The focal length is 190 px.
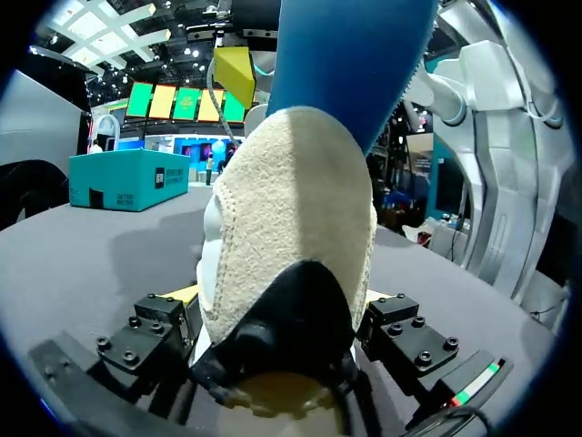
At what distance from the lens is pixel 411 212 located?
261.4 centimetres

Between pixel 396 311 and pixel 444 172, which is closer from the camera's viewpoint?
pixel 396 311

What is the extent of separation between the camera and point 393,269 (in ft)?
0.739

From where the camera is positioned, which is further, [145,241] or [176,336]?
[145,241]

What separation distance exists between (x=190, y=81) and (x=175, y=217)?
6.108 metres

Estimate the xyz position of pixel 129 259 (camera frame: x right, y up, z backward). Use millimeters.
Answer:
(-178, -47, -163)

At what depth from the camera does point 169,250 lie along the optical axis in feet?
0.676

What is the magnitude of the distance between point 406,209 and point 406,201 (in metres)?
0.182

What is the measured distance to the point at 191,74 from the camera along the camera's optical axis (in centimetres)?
405.8

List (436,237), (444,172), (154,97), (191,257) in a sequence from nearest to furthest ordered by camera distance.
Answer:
(191,257), (436,237), (444,172), (154,97)

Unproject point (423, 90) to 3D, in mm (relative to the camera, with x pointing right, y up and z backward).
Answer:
(339, 313, -301)

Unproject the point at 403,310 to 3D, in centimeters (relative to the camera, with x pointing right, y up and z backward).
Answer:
(4.9, -3.8, -6.2)

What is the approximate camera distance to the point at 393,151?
2.544m

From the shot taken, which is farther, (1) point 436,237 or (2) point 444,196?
(2) point 444,196

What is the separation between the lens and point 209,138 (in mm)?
4321

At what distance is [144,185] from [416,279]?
1.746 ft

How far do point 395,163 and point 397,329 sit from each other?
332.9 cm

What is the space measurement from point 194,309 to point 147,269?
0.126 metres

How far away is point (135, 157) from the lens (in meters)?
0.305

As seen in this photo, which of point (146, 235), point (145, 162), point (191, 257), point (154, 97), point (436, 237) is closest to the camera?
point (191, 257)

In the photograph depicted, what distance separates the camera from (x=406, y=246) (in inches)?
13.22

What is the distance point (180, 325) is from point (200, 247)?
0.184 m

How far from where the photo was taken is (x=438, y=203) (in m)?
1.025
